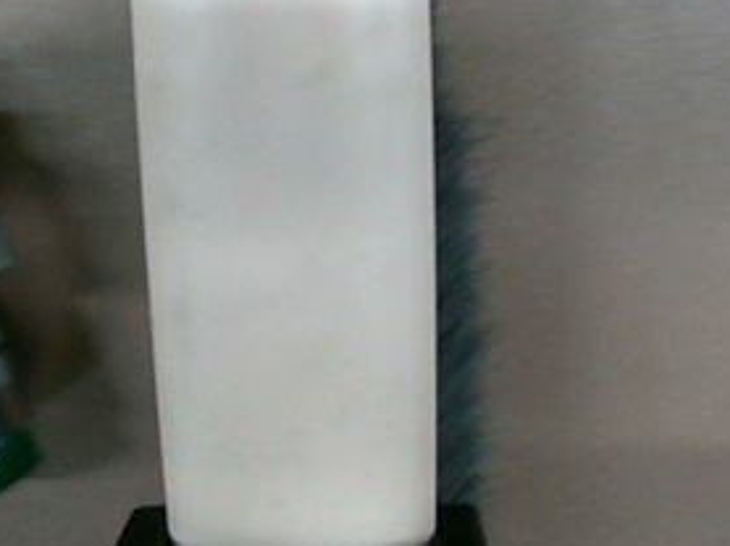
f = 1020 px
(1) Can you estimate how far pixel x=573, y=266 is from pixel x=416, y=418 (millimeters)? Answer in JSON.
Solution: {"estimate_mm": 50}
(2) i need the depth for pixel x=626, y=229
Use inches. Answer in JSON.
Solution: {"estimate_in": 6.8}
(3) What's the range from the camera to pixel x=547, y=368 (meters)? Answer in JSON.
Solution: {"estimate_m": 0.180}
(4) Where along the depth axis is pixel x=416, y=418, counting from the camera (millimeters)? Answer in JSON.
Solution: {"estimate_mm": 140}
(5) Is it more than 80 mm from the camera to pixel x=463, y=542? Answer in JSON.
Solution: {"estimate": true}
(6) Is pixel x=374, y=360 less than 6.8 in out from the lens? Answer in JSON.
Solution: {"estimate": true}
